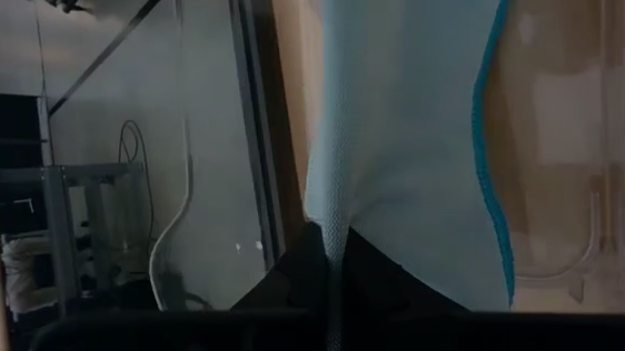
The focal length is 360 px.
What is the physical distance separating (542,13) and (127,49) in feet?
9.251

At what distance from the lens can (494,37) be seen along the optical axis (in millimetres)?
157

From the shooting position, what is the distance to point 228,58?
1726 mm

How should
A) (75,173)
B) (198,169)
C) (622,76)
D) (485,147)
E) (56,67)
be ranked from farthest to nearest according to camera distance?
(56,67) → (75,173) → (198,169) → (485,147) → (622,76)

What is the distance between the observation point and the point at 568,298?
5.70 inches

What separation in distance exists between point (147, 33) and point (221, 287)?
5.391 feet

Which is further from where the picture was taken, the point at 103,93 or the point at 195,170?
the point at 103,93

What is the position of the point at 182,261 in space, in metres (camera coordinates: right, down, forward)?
(-0.776, 0.515, 2.113)

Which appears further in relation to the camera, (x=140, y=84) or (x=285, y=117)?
(x=140, y=84)

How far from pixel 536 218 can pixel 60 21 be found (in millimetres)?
4352

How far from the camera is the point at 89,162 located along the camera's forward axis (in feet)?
10.164

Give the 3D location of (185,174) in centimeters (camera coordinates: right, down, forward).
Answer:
(-73.2, -0.3, 204.0)

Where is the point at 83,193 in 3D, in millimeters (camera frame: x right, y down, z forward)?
(-1735, 139, 2649)

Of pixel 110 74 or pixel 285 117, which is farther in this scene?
pixel 110 74

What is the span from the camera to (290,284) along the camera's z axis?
0.066 metres

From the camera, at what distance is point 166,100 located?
2.142 metres

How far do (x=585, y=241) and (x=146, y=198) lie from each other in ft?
8.459

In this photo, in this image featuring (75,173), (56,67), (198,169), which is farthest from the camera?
(56,67)

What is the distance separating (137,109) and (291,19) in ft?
8.224

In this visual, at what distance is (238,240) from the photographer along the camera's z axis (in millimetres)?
1744

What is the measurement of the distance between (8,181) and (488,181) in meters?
2.599

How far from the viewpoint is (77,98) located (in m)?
3.209

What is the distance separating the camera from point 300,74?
0.759 ft
